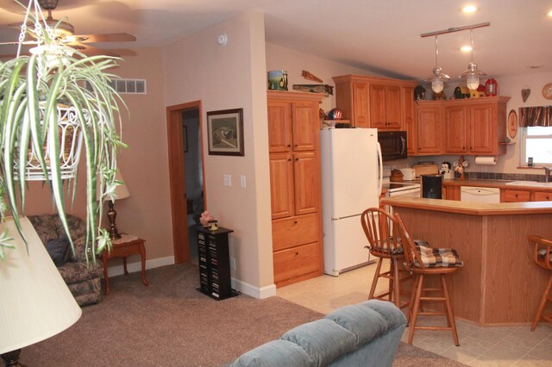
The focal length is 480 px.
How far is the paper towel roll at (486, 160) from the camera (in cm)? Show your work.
Endpoints: (474, 160), (496, 161)
Real size ≈ 32.0 cm
Size in the image = √((496 - 474)² + (161 - 160)²) = 22 px
Distance from the camera = focal length × real size / size in the image = 480 × 32.0 / 22 = 698.2 cm
